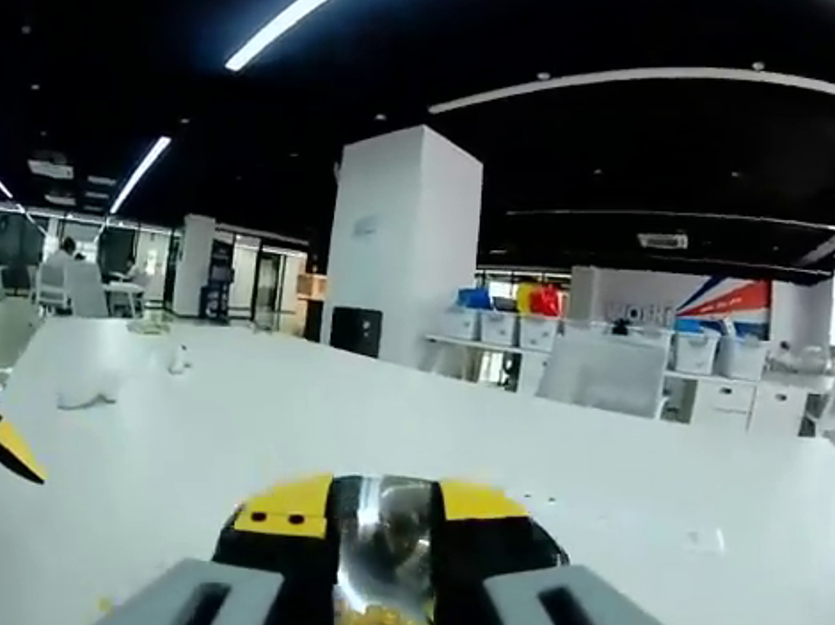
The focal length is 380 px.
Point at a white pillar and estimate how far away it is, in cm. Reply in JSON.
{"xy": [407, 205], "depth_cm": 305.5}
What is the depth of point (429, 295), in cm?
310.8
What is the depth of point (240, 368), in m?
0.971
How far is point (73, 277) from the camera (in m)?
1.648
